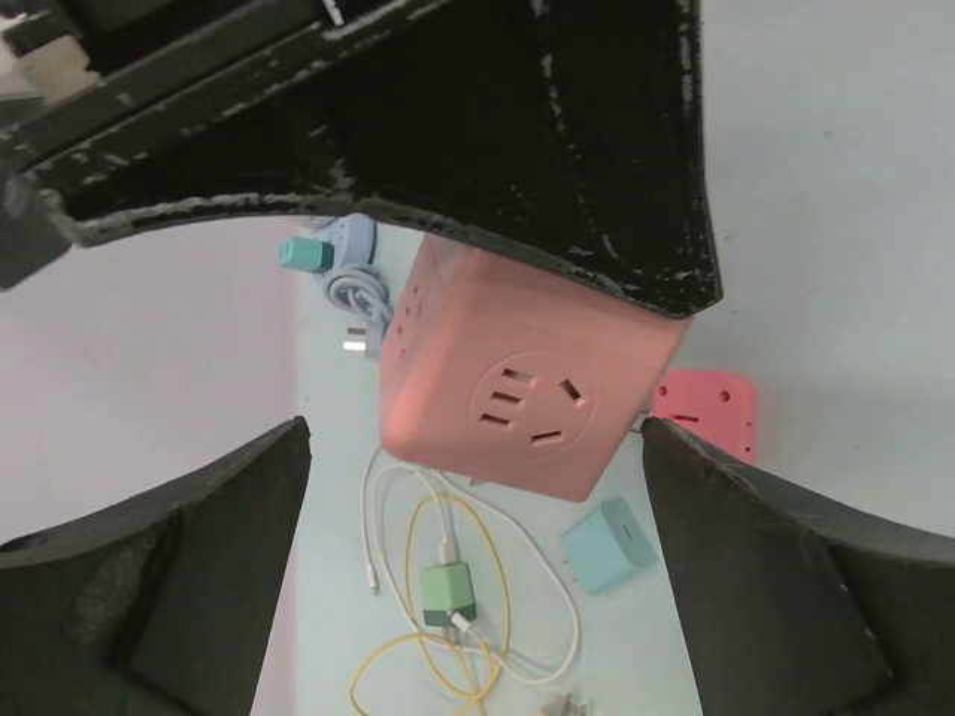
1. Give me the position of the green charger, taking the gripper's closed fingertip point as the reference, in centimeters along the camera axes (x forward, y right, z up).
(30.5, -2.7, -15.4)
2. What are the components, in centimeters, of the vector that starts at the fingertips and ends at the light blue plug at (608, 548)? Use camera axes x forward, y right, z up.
(18.6, 7.4, -8.9)
